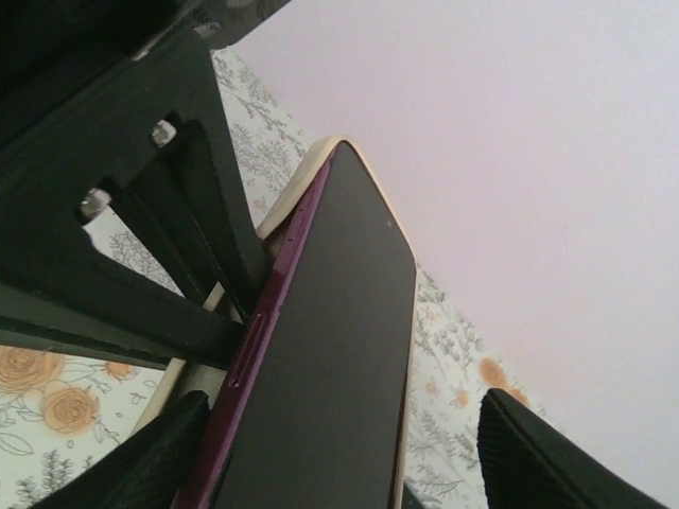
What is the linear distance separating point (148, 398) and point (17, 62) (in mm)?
278

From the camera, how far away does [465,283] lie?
525mm

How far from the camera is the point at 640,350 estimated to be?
438 mm

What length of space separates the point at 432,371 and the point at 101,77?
0.43 metres

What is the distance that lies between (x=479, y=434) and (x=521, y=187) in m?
0.42

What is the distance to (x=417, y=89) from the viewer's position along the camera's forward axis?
478 millimetres

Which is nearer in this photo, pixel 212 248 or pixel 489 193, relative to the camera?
pixel 212 248

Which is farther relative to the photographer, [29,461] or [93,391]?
[93,391]

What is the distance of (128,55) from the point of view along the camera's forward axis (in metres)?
0.08

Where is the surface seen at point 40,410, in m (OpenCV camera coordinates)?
(-0.176, 0.092, 0.265)

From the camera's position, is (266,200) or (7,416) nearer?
(7,416)

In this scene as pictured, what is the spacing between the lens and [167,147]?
0.10 metres

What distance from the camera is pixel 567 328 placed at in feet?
1.55

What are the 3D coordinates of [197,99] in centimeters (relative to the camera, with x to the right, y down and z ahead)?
(-2.9, -3.2, 9.3)

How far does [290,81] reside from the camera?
0.57m

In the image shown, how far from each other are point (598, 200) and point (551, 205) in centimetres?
4.2

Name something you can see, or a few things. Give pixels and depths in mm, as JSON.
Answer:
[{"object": "magenta-edged phone", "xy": [325, 350], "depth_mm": 120}]

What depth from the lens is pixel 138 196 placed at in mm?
114
